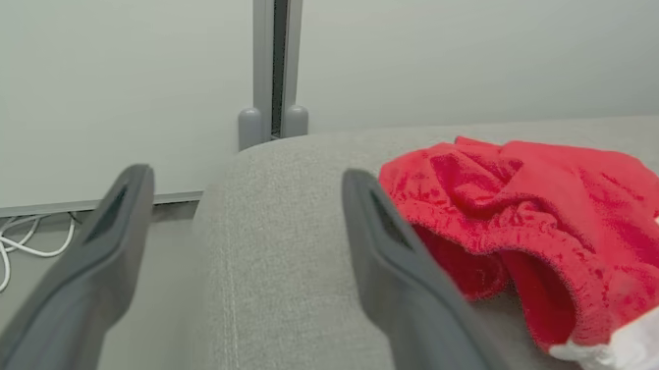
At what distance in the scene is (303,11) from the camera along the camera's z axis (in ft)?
2.27

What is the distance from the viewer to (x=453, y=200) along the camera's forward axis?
28.4 cm

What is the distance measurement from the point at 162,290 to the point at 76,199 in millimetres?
224

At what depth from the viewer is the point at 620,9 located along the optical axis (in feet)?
2.69

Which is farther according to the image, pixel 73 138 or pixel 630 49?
pixel 630 49

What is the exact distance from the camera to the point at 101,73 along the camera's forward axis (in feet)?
2.17

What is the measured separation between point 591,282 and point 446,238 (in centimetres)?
7.4

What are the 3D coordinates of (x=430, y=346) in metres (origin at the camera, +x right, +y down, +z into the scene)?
(0.014, 0.023, 0.071)

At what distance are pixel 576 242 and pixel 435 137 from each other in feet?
0.85

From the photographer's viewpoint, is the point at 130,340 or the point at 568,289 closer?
the point at 568,289

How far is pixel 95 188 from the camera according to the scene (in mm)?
774

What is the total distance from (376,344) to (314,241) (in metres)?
0.09

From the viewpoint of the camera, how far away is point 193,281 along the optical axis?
0.40 m

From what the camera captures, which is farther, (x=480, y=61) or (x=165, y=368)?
(x=480, y=61)

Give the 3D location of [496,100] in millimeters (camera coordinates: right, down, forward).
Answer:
(286, -148, 877)

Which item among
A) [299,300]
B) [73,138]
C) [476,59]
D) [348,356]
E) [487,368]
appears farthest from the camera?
[476,59]

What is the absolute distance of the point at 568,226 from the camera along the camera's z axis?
25.8 cm

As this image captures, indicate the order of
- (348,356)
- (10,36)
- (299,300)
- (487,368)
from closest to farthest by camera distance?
(487,368) < (348,356) < (299,300) < (10,36)

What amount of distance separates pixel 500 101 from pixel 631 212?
0.63 meters

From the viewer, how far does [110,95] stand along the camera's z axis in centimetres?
68.7

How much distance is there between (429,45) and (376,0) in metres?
0.12

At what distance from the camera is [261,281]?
0.33 metres

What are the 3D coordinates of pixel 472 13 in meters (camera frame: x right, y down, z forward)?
(0.217, -0.264, 0.760)
